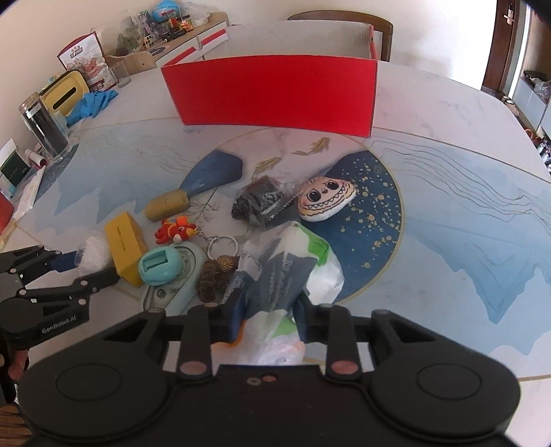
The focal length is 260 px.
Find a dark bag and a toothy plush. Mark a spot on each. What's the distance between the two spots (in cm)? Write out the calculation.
Dark bag: pixel (262, 202), depth ≈ 21.5 cm
Toothy plush: pixel (325, 202), depth ≈ 20.9 cm
Gap across the image ≈ 5.2 cm
Depth gap = 21.5 - 20.9 = 0.6 cm
Distance = sqrt(gap across the image^2 + depth gap^2) = sqrt(5.2^2 + 0.6^2) = 5.2 cm
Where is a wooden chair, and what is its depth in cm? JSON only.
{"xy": [388, 37], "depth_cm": 74.5}
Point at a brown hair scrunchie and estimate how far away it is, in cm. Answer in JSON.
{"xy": [215, 275], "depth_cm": 20.0}
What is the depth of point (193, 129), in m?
0.360
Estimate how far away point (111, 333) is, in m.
0.068
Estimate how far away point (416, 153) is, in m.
0.270
